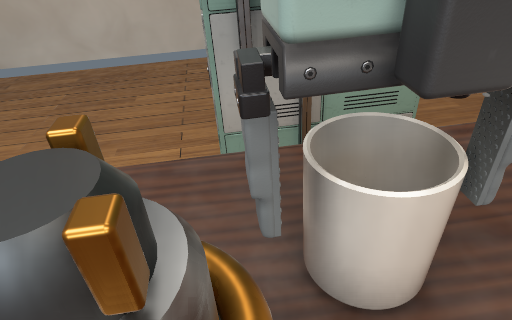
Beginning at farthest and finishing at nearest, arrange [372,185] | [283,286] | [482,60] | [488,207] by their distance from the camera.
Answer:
[488,207] → [372,185] → [283,286] → [482,60]

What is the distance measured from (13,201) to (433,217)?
170mm

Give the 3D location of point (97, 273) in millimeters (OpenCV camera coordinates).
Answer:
(-35, 25, 76)

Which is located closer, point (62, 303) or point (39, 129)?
point (62, 303)

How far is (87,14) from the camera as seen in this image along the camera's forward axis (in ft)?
9.994

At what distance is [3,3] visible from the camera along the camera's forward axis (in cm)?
291.1

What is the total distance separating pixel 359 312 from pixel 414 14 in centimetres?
17.6

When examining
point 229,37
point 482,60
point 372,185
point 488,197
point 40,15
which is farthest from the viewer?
point 40,15

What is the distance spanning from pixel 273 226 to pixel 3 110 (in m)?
2.853

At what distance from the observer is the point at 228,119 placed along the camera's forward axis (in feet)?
2.867

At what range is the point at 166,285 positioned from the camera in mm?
102

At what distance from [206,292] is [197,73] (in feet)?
9.201

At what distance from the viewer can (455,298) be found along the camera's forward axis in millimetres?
215

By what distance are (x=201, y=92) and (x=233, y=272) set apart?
237.1 cm

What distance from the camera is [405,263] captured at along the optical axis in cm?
18.3

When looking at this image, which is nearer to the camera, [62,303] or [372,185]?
[62,303]

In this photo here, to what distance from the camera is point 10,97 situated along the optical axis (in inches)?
101.45

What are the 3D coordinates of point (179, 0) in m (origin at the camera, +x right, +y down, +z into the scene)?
(-0.694, -1.447, 3.089)

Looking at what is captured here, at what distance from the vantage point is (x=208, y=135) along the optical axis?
1.913 m

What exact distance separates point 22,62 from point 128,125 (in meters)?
1.929

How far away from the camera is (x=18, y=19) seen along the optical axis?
2.991 metres

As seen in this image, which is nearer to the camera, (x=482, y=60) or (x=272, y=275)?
(x=482, y=60)

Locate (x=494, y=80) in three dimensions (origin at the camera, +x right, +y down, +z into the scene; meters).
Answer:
(0.074, -0.025, 0.106)
